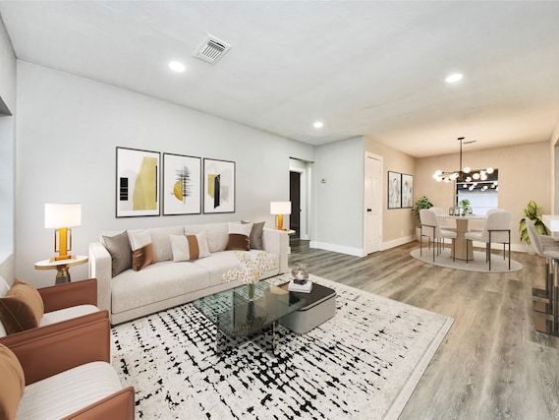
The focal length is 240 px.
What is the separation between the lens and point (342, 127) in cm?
460

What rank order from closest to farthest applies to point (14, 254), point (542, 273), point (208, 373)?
point (208, 373) → point (14, 254) → point (542, 273)

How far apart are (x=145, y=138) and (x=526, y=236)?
7593 mm

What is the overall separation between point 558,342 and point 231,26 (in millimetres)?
3955

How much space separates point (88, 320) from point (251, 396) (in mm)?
1061

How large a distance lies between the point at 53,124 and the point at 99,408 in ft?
10.6

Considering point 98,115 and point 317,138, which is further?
point 317,138

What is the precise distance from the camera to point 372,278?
3.66 metres

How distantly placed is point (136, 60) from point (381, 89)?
2908mm

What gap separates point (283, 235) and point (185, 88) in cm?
249

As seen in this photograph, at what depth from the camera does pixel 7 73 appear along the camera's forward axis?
235 cm

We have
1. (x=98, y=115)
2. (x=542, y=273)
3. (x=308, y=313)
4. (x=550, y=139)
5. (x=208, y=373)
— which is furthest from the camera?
(x=550, y=139)

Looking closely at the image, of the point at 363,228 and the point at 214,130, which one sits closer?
the point at 214,130

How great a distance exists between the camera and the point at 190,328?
232cm

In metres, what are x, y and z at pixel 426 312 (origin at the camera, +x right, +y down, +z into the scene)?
(1.65, 1.14, 2.52)

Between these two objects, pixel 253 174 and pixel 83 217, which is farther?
pixel 253 174

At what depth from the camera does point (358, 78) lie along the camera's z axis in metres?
2.78

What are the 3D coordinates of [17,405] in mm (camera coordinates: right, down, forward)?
(-912, 684, 880)

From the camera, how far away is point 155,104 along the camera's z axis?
3.55 m

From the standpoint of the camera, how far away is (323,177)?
5.95 m

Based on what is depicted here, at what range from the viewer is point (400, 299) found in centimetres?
288

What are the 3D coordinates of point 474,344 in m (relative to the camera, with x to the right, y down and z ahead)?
(1.70, 1.18, 1.96)

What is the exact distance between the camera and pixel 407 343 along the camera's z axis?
6.54 ft
